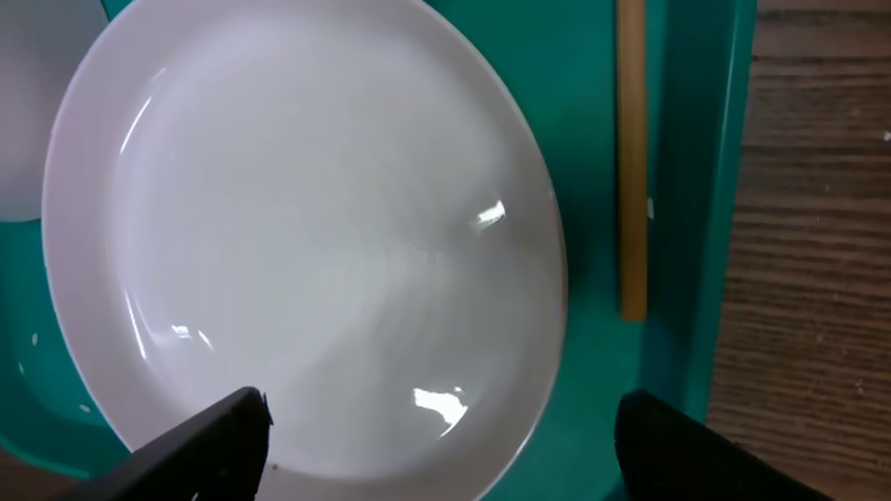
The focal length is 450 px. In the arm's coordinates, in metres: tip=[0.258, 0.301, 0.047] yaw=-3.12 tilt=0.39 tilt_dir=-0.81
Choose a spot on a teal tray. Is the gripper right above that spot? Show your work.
Teal tray: pixel (546, 43)
Where the gripper would land: (485, 336)
Gap right in the image ≈ 0.016 m
Gap up in the image ≈ 0.087 m
Image right, in the arm's axes = (cos(yaw), sin(yaw)) = (cos(-3.12), sin(-3.12)) = (-1.000, -0.022)
Image up, in the arm's axes = (-sin(yaw), cos(yaw)) = (0.022, -1.000)
Move = gap right × image right + gap up × image up = 0.016 × (-1.000, -0.022) + 0.087 × (0.022, -1.000) = (-0.014, -0.087) m
Goal = tip + move = (0.258, 0.301) + (-0.014, -0.087) = (0.244, 0.214) m
Length of the move = √((-0.014)² + (-0.087)²) = 0.088 m
Lined up (within 0.02 m)? 0.088 ≥ 0.02, so no
